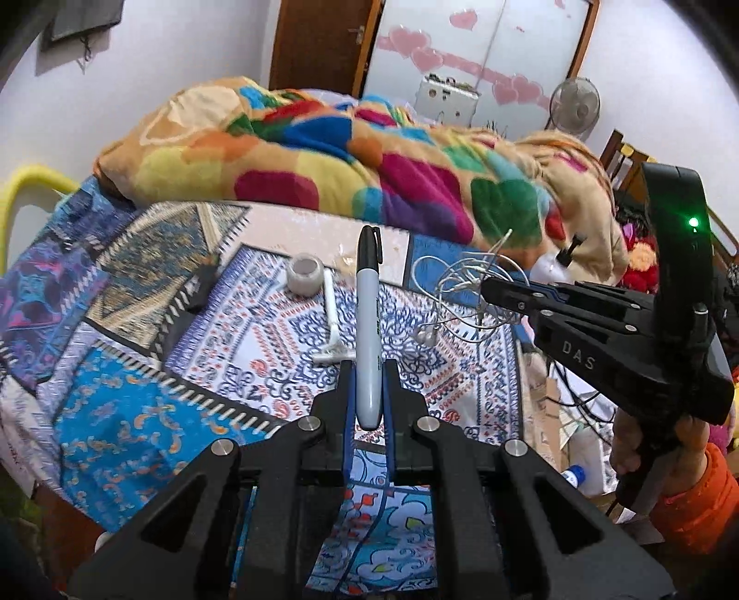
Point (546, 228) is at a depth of 49.4 cm.
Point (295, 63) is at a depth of 186.7 cm.
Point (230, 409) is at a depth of 18.9 cm.
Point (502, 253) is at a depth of 43.2 cm.
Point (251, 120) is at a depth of 50.6 cm.
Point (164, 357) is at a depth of 19.8 cm.
